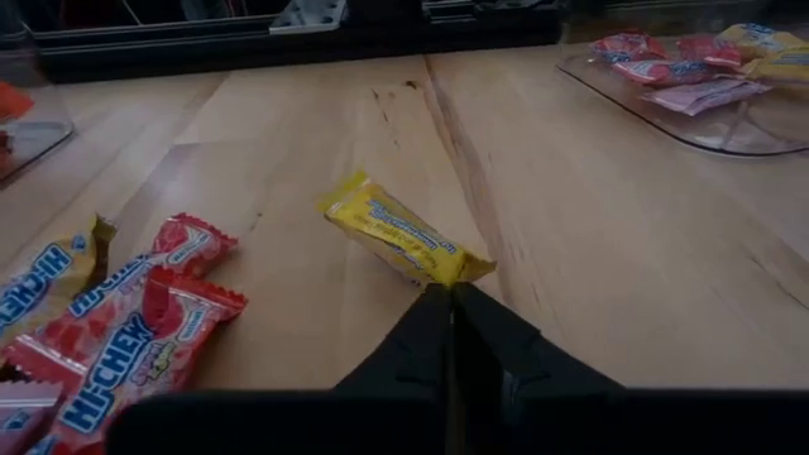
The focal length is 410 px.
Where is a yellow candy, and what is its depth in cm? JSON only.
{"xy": [377, 221], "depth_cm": 11.9}
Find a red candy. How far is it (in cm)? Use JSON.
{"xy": [703, 48], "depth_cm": 21.7}
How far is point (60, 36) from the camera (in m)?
0.315
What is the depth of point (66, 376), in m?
0.098
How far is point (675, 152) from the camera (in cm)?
17.2
